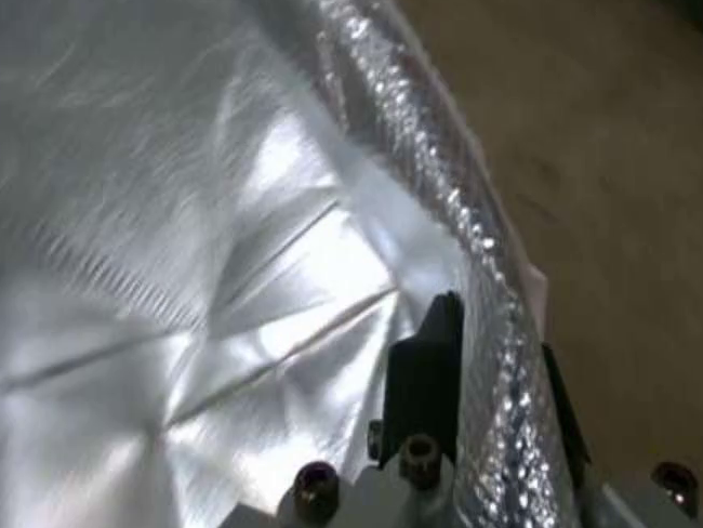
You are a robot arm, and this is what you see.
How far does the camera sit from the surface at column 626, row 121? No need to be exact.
Somewhere near 66 cm.
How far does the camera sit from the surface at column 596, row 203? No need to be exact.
Somewhere near 59 cm.
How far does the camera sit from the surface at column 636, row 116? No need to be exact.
Somewhere near 66 cm.
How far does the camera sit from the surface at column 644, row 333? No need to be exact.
Somewhere near 50 cm.
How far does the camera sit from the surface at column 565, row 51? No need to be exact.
Somewhere near 74 cm.
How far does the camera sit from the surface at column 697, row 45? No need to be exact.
Somewhere near 72 cm.
